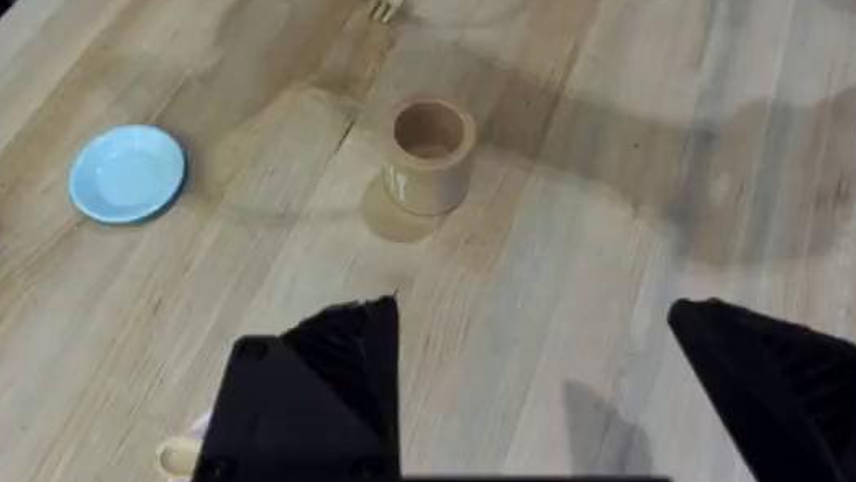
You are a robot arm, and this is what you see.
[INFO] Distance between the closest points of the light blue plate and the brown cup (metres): 0.142
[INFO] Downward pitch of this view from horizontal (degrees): 63
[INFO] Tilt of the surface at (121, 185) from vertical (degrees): 90
